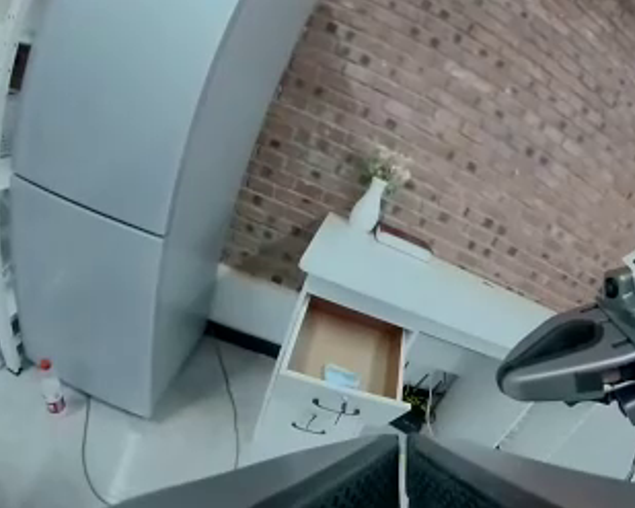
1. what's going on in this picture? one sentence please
a tilted view from a gripper shows a grey fridge beside a white desk with an open drawer, against a brick-patterned wall.
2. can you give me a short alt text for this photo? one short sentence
a robot gripper's view of a white desk and a fridge by a brick wall.
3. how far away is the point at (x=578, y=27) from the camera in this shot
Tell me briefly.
Estimated at 104.4 cm.
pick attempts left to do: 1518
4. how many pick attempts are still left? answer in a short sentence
there are 1518 pick attempts left.
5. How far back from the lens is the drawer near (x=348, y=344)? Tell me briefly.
Depth: 99.0 cm.
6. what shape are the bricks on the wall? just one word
rectangular
